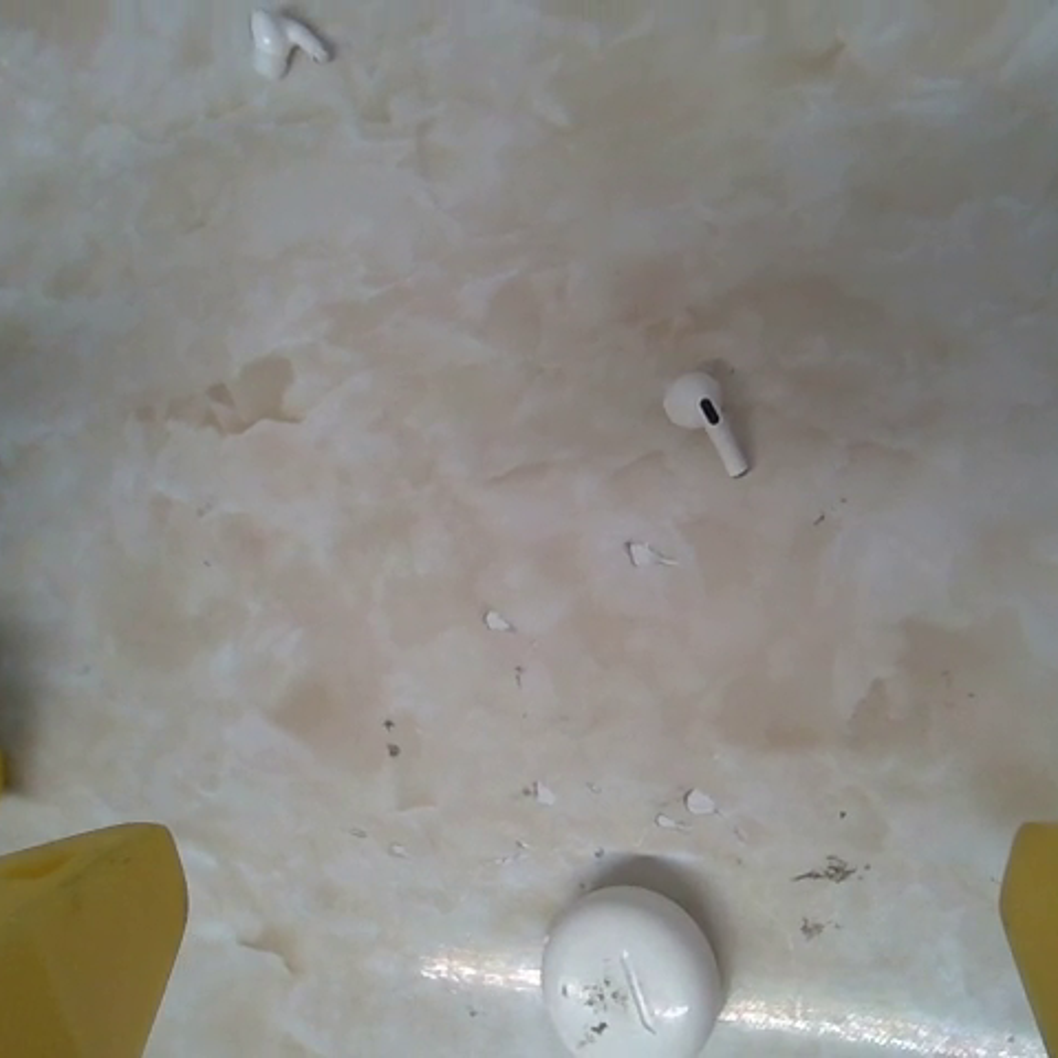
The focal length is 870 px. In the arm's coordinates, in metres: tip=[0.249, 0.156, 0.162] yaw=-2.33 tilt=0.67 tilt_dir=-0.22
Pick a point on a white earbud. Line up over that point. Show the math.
White earbud: pixel (276, 34)
Where the gripper would land: (802, 724)
Offset right in the picture ≈ -0.180 m
Offset up in the picture ≈ 0.246 m
Picture right, in the arm's axes = (cos(yaw), sin(yaw)) = (cos(-2.33), sin(-2.33)) = (-0.688, -0.725)
Picture up, in the arm's axes = (-sin(yaw), cos(yaw)) = (0.725, -0.688)
Move = offset right * picture right + offset up * picture up = -0.180 * (-0.688, -0.725) + 0.246 * (0.725, -0.688) = (0.302, -0.039) m
Target = tip + move = (0.249, 0.156) + (0.302, -0.039) = (0.551, 0.117) m
Distance to move = sqrt(0.302^2 + (-0.039)^2) = 0.305 m
Lined up to begin with (within 0.02 m)? 0.305 >= 0.02, so no
